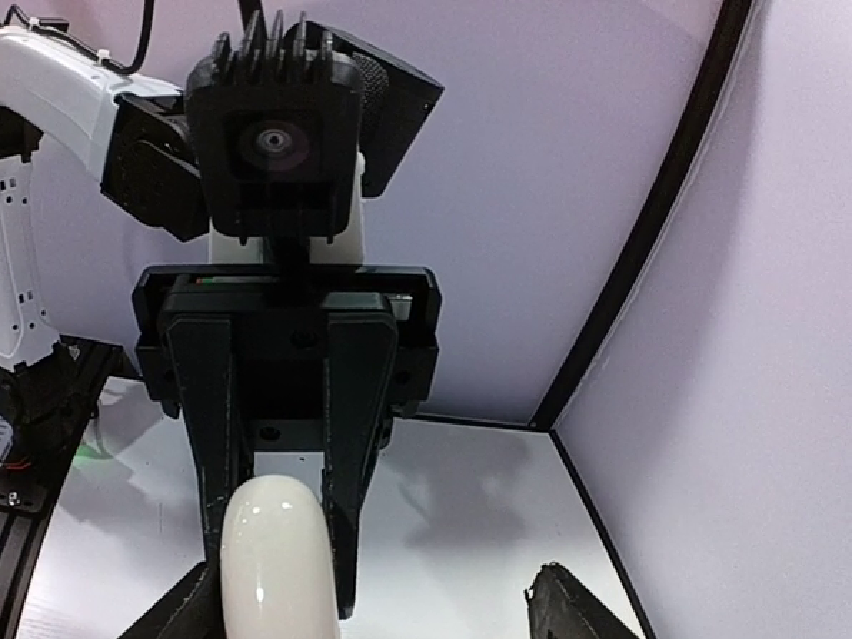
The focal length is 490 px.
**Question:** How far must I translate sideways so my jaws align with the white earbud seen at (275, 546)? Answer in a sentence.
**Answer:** The lateral offset of the white earbud seen at (275, 546) from the gripper fingertips is 2.1 cm to the left.

